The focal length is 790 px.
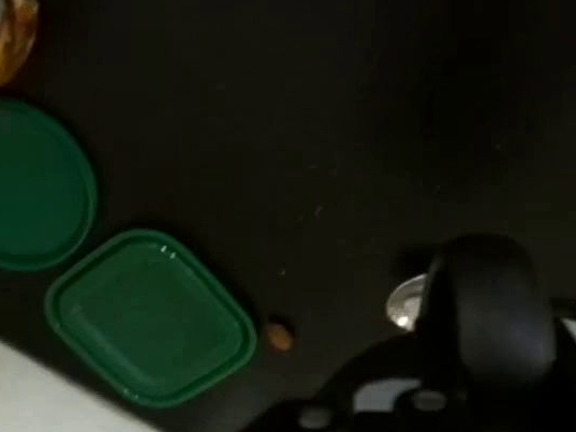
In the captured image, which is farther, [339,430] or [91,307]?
[91,307]

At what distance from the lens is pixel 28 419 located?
41.3cm

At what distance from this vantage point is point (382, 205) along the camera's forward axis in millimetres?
353

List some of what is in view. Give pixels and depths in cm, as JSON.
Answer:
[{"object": "round green lid", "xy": [5, 189], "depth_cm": 38.0}, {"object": "squarish green lid", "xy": [151, 318], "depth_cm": 39.8}]

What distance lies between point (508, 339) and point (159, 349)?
29.1 centimetres

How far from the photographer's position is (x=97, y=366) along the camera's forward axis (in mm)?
417

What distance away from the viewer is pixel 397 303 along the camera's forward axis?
35.4 cm

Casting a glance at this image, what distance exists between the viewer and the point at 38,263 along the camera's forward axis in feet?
1.296

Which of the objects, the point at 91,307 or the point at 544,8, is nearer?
the point at 544,8

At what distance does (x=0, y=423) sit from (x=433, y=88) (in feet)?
0.893

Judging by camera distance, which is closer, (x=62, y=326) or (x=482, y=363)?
(x=482, y=363)

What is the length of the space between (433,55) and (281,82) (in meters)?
0.064

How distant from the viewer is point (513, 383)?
0.136m

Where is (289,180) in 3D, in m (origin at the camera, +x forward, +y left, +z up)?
(0.356, -0.001, 0.016)

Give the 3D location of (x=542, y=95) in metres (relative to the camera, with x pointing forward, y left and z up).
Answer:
(0.319, -0.104, 0.049)

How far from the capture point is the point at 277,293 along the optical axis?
383 mm

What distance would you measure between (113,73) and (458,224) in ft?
0.537

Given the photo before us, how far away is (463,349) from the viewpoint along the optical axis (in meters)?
0.138
